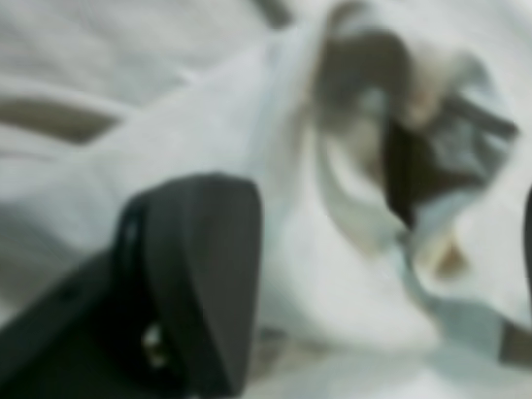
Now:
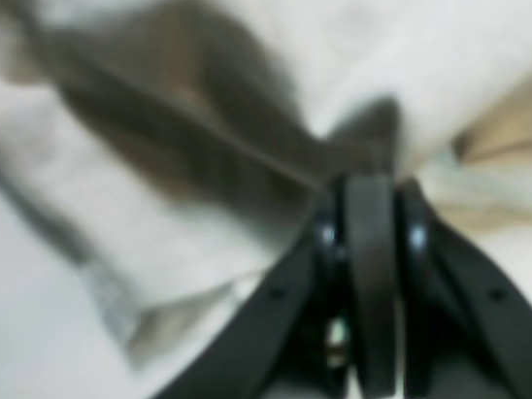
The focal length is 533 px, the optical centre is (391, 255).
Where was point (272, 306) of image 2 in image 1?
on the gripper
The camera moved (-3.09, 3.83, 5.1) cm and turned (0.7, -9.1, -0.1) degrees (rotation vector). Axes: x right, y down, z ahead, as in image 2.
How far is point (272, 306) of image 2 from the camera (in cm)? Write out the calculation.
Match in image 1: it moves with the camera, so can't triangulate
Depth ≈ 8.3 cm
